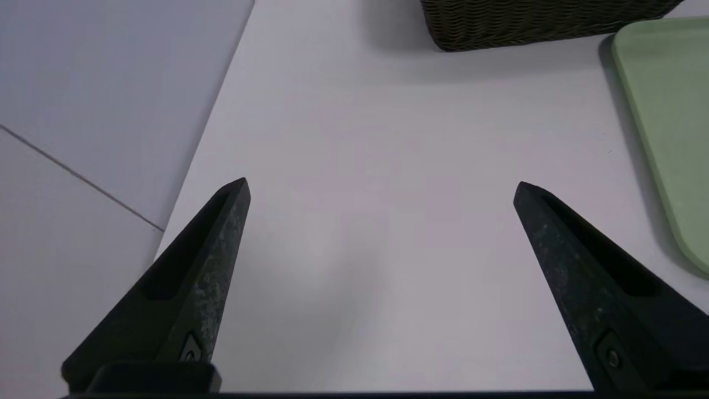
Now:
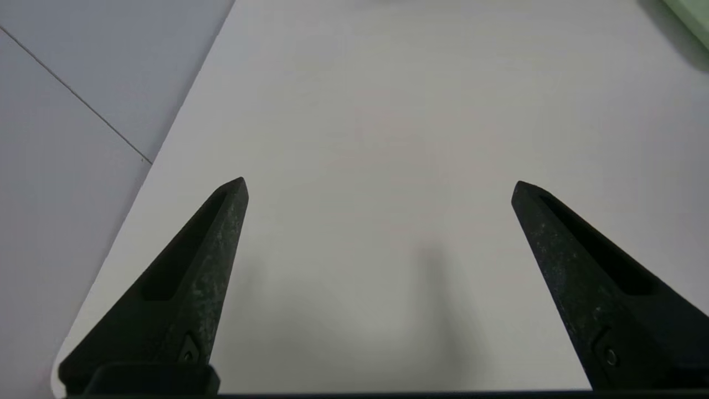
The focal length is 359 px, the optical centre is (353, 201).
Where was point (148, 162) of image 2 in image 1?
[160, 230]
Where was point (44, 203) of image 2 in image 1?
[69, 305]
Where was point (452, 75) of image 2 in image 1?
[455, 199]
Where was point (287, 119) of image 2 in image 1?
[296, 212]
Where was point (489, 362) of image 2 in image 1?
out of view
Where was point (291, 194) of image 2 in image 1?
[300, 306]
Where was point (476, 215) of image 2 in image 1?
[460, 367]
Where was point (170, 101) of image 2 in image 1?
[178, 160]
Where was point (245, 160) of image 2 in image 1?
[256, 255]
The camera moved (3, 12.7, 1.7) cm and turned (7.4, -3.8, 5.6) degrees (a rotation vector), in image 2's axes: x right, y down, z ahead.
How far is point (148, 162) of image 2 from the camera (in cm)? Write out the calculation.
Same point in image 1: (160, 230)
Lens distortion: small
Without the rotation = (160, 230) rotated by (-7.4, 3.8, -5.6) degrees = (192, 293)
Parallax in y = 293 − 162 = 131 px
Pixels from centre = 293 − 201 = 92 px
Depth = (focal length × move down − pixels from centre × move ahead) ÷ parallax = (359 × 12.7 − 92 × 1.7) ÷ 131 = (4559.3 − 156.4) ÷ 131 = 4402.9 ÷ 131 = 33.6 cm
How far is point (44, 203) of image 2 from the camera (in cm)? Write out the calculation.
Same point in image 1: (69, 305)
Lens distortion: small
Without the rotation = (69, 305) rotated by (-7.4, 3.8, -5.6) degrees = (106, 378)
Parallax in y = 378 − 203 = 175 px
Pixels from centre = 378 − 201 = 177 px
Depth = (focal length × move down − pixels from centre × move ahead) ÷ parallax = (359 × 12.7 − 177 × 1.7) ÷ 175 = (4559.3 − 300.9) ÷ 175 = 4258.4 ÷ 175 = 24.3 cm
